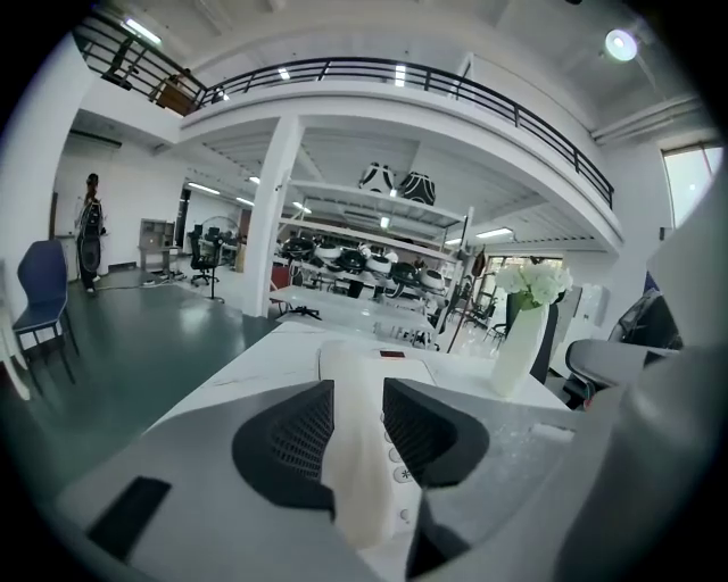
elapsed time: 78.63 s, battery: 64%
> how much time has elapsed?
78.63 s
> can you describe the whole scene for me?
a gripper with two black ridged fingers is over a white table, around a pale handset by a device with buttons. behind it is a big workshop-like room with shelves full of black and white objects, tables, chairs and a dark green floor. a balcony with a black railing curves across the upper part of the room.
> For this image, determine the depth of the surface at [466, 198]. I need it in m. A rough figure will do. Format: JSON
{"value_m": 2.7}
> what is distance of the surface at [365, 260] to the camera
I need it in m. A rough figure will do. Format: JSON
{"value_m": 1.8}
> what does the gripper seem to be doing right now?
gripping a phone handset
